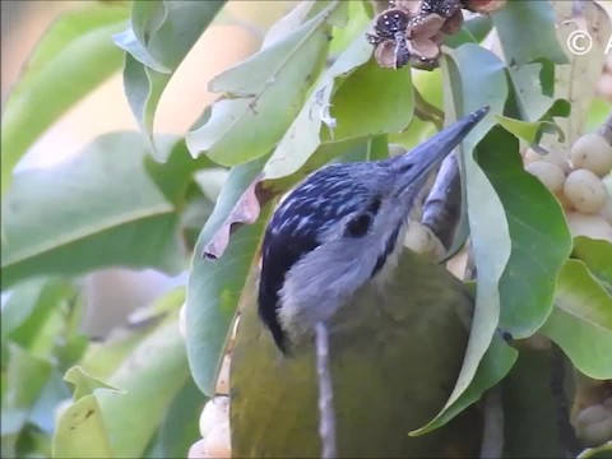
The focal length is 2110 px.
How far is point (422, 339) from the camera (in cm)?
70.5
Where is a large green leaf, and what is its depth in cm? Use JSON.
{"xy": [485, 221], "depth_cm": 63.4}
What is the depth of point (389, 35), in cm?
63.1
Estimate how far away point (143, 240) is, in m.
0.81
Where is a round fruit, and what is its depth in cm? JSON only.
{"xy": [592, 227], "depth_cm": 65.8}
